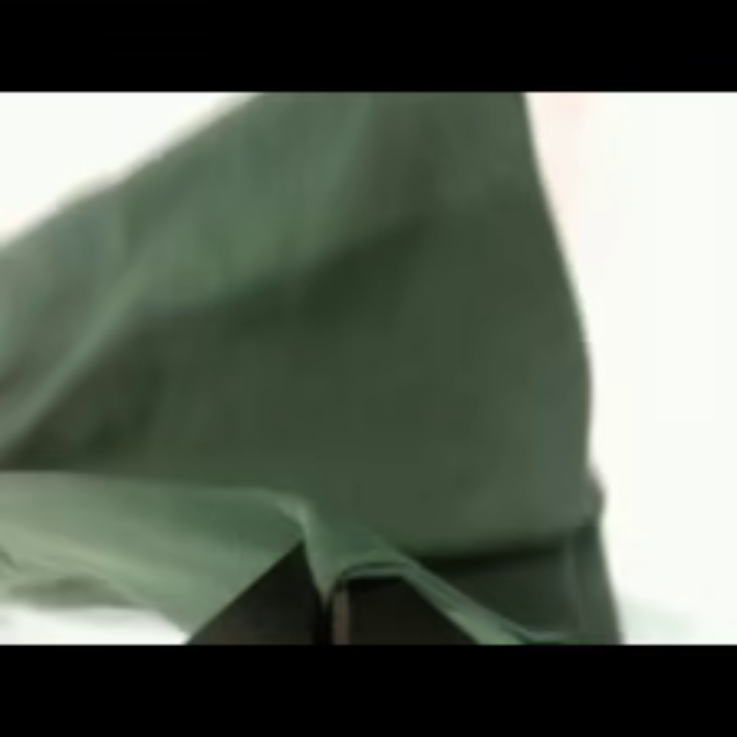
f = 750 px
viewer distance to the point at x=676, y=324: 7.5 inches.
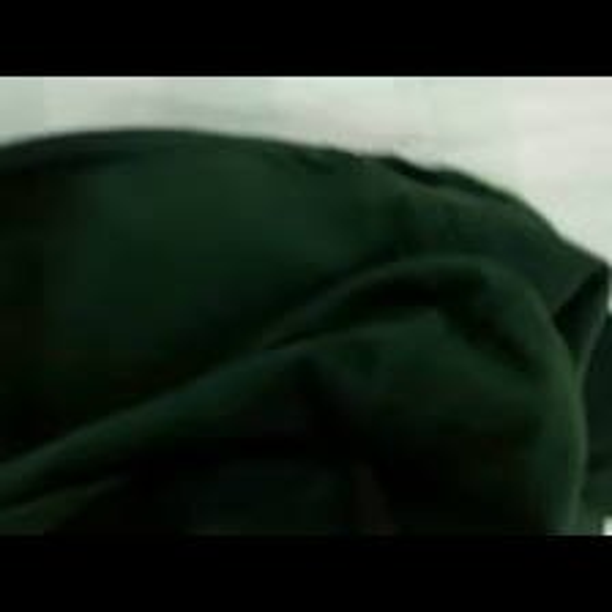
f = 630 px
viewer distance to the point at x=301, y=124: 9.7 inches.
